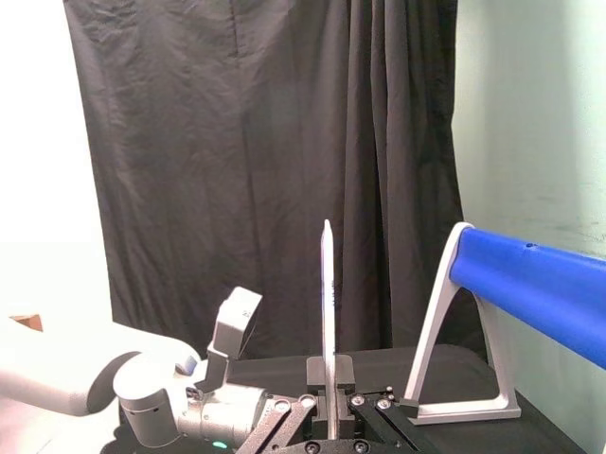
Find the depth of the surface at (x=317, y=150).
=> 117.2cm
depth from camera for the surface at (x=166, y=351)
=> 40.4cm
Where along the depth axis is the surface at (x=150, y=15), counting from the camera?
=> 131.8cm
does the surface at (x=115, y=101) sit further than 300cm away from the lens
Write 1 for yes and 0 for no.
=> 0
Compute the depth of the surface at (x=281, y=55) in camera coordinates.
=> 118.3cm
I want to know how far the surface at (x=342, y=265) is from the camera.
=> 109.8cm
